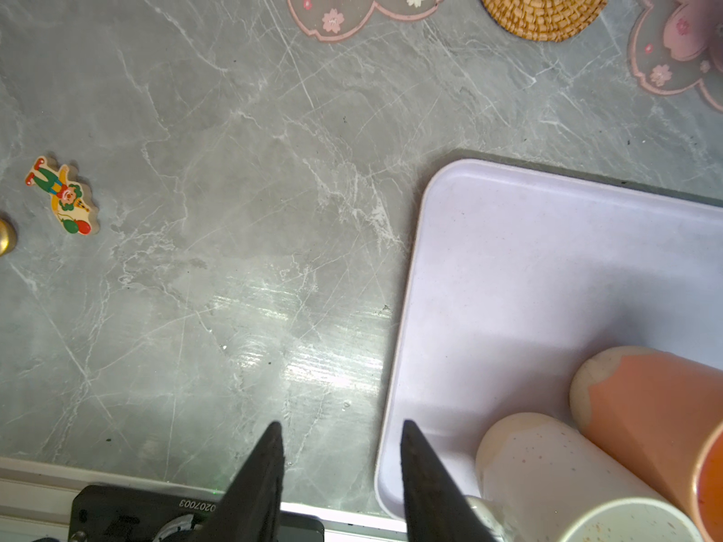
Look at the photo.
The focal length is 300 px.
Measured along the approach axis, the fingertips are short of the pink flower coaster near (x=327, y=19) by 20.9 cm.
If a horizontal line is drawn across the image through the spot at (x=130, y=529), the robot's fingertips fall above it.
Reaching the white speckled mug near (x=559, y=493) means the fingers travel 12.2 cm right, 9.6 cm down and 3.6 cm forward.
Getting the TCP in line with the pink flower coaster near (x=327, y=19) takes 1.2 cm left and 13.8 cm up.
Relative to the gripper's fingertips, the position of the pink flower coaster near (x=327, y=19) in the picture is higher.
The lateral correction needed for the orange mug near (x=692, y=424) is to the right.
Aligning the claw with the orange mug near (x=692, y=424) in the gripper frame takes 19.0 cm right and 5.8 cm down.
